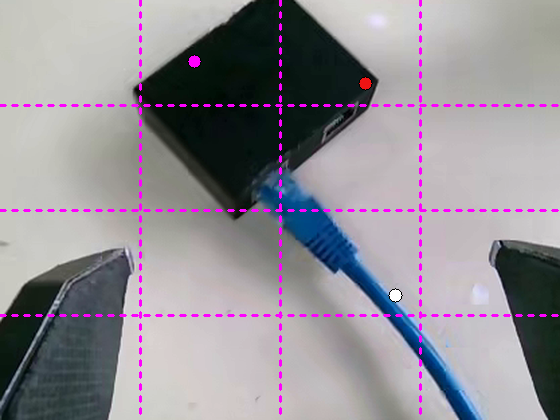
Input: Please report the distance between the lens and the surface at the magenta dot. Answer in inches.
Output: 6
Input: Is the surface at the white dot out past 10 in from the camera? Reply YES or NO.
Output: NO
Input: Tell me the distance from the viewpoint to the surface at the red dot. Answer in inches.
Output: 6
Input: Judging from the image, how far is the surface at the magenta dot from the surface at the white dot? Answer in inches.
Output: 4
